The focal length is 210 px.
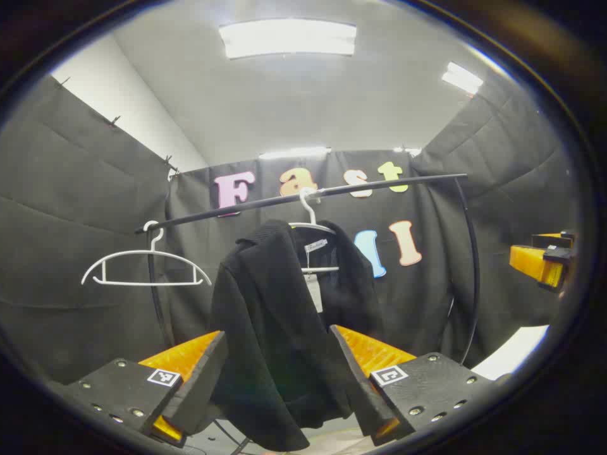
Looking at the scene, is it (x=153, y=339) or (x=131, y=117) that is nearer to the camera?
(x=153, y=339)

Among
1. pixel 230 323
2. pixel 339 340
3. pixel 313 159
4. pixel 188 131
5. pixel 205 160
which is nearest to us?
pixel 339 340

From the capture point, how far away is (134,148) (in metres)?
0.85

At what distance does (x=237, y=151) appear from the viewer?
2.67m

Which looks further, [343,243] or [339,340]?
[343,243]

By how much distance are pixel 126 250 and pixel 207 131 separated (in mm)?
2198

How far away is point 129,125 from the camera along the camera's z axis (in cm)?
102.2

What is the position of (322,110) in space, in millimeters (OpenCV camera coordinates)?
(282, -1571, 2027)

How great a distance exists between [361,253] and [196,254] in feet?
3.13

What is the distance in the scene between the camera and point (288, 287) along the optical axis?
0.33m

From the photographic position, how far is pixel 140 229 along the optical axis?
0.47 meters

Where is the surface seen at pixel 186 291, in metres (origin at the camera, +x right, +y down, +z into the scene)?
(-0.625, 0.403, 0.919)

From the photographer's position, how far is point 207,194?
1.24 metres

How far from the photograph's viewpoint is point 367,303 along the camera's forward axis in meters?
0.40

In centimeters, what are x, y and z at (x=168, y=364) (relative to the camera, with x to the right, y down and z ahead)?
(-7.4, 9.1, 7.1)

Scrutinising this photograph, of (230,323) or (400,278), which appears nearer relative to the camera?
(230,323)

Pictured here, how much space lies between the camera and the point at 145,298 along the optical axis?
0.76 meters

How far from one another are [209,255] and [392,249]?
1019mm

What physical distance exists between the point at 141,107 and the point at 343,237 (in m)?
2.22

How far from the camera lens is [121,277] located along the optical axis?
0.64 m

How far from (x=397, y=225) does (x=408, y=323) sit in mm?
608

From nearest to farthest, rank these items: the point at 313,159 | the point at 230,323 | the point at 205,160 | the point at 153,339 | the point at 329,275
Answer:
1. the point at 230,323
2. the point at 329,275
3. the point at 153,339
4. the point at 313,159
5. the point at 205,160

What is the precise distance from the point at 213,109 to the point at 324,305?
8.283 feet
